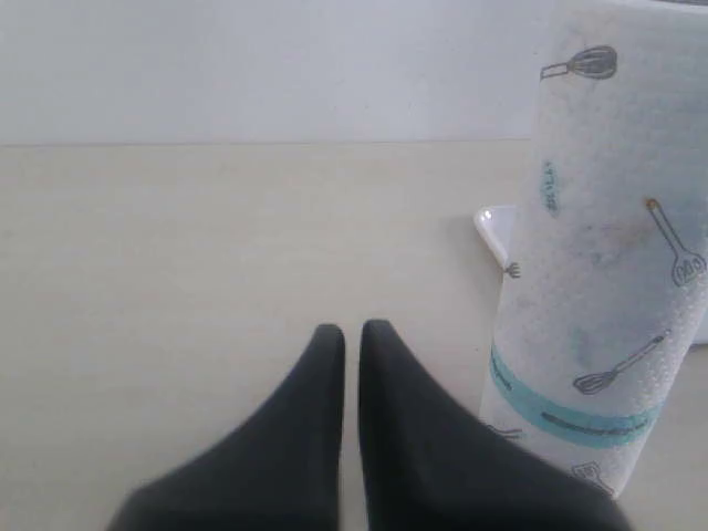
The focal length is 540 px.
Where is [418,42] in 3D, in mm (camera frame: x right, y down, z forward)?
(75, -222, 613)

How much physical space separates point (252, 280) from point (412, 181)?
23.0 centimetres

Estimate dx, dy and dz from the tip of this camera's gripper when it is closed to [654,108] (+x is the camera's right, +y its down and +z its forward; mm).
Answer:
(90, -72, 47)

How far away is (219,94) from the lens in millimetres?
625

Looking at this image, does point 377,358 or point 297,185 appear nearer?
point 377,358

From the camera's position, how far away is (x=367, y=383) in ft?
0.34

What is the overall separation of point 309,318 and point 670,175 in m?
0.27

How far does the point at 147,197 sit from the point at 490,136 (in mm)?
412

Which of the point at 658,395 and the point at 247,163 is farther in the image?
the point at 247,163

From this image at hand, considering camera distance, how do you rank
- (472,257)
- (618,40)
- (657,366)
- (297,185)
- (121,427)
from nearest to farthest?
1. (618,40)
2. (657,366)
3. (121,427)
4. (472,257)
5. (297,185)

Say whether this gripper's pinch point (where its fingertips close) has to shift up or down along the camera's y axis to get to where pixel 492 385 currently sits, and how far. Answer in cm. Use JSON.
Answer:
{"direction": "down", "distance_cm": 4.2}

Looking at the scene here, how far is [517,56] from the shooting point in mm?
632

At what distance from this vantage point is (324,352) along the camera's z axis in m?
0.10

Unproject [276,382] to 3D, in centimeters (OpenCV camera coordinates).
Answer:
(-4.8, 9.0, 34.6)

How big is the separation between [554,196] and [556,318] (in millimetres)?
53

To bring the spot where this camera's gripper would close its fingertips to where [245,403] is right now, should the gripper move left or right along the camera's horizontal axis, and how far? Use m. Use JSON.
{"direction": "left", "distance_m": 0.067}

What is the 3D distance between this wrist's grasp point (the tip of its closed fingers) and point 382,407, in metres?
0.04

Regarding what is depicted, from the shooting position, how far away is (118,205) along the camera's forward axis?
20.86 inches

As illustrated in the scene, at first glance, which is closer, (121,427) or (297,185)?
(121,427)

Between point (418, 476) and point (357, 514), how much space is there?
9.72 inches

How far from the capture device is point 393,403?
83mm

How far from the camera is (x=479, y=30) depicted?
612 millimetres

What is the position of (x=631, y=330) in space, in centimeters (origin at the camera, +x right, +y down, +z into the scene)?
(10.6, 3.4, 20.9)

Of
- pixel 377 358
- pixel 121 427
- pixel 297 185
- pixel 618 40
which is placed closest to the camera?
pixel 377 358

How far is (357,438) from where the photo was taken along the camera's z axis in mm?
319

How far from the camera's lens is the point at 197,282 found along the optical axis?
43.0 cm

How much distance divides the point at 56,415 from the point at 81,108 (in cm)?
41.3
